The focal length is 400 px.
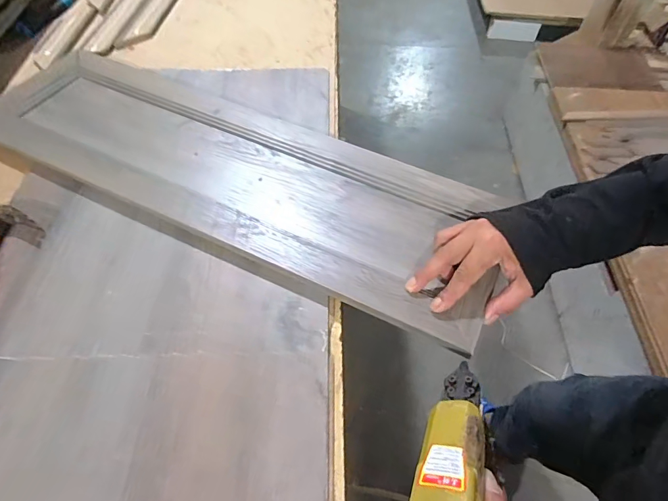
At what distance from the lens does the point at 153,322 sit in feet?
1.30

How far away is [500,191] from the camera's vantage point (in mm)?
1603

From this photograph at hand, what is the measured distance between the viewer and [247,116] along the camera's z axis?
540 mm

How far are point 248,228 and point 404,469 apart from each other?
892mm

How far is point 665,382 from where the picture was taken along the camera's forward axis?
476 millimetres

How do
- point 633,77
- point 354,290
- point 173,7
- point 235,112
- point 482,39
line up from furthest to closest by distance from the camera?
point 482,39, point 633,77, point 173,7, point 235,112, point 354,290

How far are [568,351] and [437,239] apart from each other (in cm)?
110.8

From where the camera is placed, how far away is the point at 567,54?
5.136 feet

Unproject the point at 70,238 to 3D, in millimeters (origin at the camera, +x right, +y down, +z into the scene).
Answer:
(-284, -12, 448)

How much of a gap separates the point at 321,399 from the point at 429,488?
12.9 cm

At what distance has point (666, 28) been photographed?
159.0cm

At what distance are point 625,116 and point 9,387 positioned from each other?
1669 mm

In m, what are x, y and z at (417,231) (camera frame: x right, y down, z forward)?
(0.094, -0.022, 0.445)

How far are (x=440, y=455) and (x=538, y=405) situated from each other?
50.7 cm

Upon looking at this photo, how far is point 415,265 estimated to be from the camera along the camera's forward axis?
41.9 cm

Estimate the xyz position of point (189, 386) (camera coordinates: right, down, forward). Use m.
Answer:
(-0.129, 0.122, 0.368)

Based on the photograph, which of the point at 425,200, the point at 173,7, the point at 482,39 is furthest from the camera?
the point at 482,39

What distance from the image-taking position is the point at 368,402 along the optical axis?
45.10 inches

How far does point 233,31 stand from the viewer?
0.69 metres

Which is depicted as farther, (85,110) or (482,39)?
(482,39)

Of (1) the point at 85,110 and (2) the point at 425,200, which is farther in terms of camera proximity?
(1) the point at 85,110

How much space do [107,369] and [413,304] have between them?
289mm

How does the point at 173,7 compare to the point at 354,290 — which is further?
the point at 173,7
